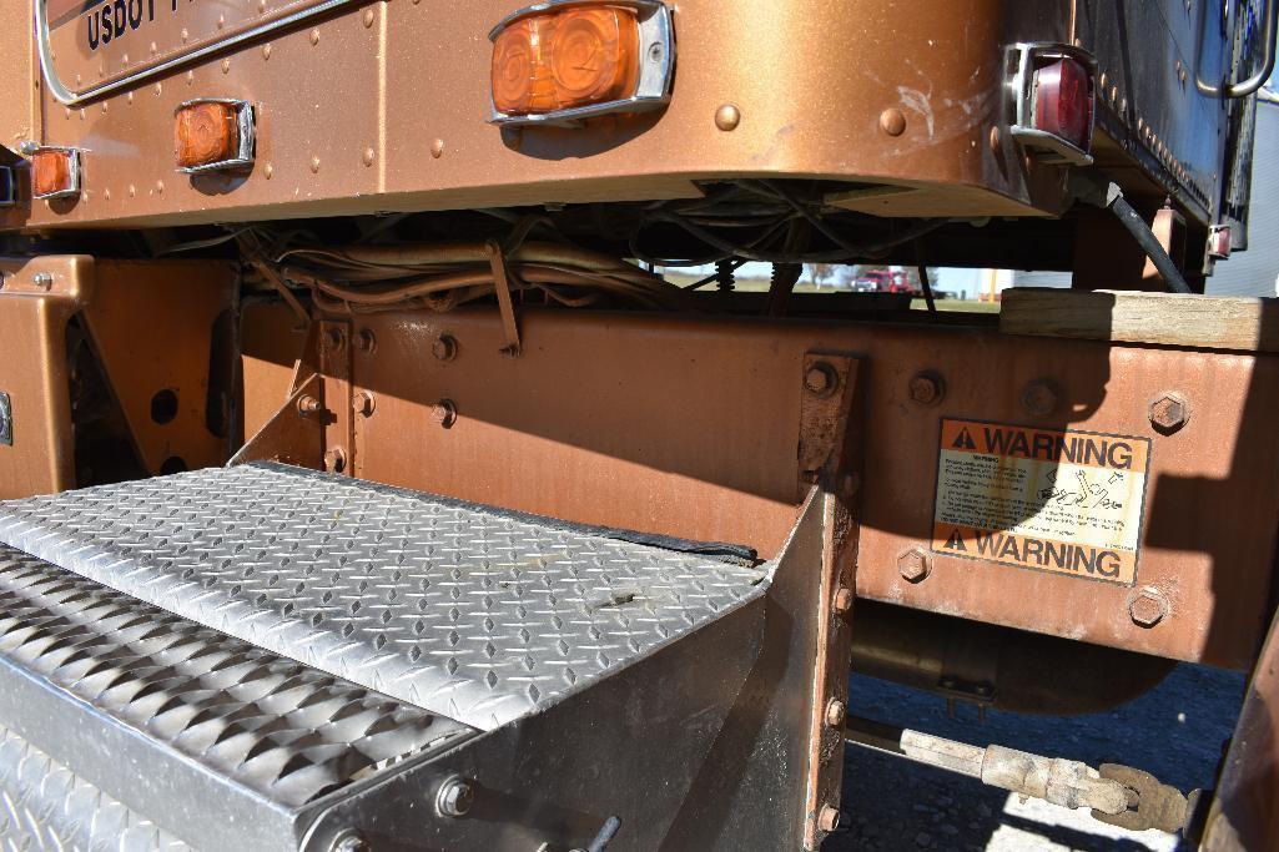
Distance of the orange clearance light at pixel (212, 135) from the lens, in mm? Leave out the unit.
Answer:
1247
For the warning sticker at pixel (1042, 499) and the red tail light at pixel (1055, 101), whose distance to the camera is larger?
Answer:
warning sticker
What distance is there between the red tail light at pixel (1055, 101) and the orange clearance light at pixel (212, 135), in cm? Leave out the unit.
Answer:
67.9
